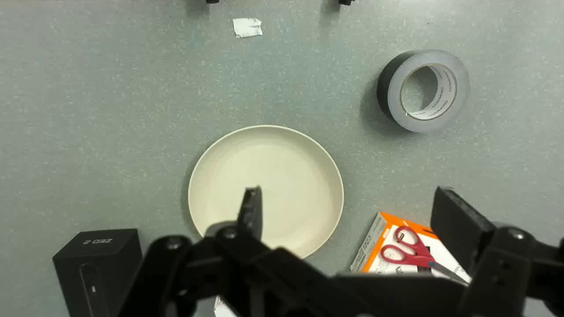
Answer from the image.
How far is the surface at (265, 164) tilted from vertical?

approximately 89°

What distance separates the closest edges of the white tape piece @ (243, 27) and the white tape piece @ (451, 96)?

approximately 0.185 meters

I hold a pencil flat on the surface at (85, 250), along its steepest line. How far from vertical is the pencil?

approximately 3°

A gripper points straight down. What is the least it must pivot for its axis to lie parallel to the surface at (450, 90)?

approximately 5°

